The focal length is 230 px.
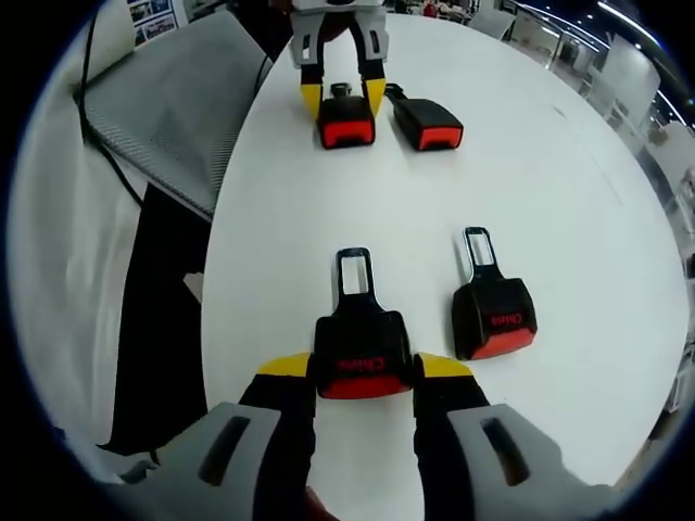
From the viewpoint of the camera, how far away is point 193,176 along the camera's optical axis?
0.169 m

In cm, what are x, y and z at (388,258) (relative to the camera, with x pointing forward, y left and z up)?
(15.2, -2.3, 0.1)

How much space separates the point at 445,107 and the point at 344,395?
33.2 centimetres

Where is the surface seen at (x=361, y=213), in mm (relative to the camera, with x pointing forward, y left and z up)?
(169, -6, 35)

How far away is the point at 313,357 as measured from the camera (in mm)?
107

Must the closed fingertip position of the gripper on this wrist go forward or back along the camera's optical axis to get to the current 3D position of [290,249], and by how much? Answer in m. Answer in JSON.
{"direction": "forward", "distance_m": 0.032}

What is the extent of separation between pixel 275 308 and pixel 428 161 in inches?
7.08

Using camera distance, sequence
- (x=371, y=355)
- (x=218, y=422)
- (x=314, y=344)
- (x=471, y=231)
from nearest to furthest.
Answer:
1. (x=218, y=422)
2. (x=371, y=355)
3. (x=314, y=344)
4. (x=471, y=231)

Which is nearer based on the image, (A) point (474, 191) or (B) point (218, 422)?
(B) point (218, 422)

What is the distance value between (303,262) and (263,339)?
5.8 centimetres

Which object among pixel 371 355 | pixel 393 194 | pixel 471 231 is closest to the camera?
pixel 371 355

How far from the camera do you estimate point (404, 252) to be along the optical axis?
154 mm

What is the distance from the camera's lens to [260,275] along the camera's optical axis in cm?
15.0

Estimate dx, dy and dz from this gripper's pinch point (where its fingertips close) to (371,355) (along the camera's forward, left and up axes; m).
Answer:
(-0.016, -0.005, 0.014)

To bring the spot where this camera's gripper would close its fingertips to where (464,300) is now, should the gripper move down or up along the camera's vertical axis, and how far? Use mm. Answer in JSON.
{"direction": "up", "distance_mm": 38}

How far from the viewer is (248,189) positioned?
0.184m

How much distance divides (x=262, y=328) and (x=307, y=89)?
21.4 cm

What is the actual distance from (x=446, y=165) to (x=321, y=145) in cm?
12.1

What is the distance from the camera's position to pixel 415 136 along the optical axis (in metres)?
0.180

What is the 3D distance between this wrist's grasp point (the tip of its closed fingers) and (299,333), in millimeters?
42

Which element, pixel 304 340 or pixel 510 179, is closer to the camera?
pixel 304 340

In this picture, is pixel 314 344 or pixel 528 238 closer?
pixel 314 344

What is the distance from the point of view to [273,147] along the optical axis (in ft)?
0.681

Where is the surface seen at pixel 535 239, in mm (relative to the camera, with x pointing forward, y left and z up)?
(157, -162, 19)

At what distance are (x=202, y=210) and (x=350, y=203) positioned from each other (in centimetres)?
13.6

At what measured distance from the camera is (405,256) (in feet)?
0.502

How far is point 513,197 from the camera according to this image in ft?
0.579
